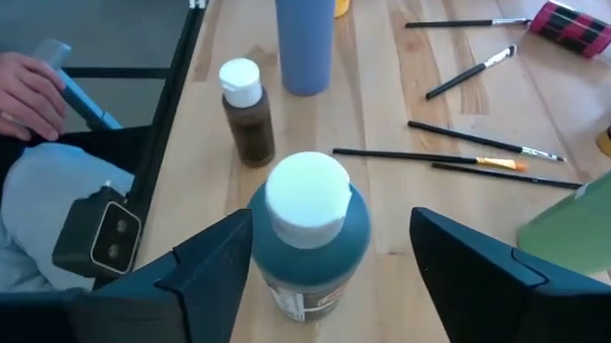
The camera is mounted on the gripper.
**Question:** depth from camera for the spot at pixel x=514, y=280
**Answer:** 6.4 centimeters

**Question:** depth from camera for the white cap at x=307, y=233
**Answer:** 10.2 centimeters

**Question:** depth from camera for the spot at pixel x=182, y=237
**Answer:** 26.2 centimeters

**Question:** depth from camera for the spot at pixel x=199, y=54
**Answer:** 37.0 centimeters

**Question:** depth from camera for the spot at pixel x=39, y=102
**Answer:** 45.7 centimeters

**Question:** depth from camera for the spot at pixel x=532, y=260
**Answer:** 7.0 centimeters

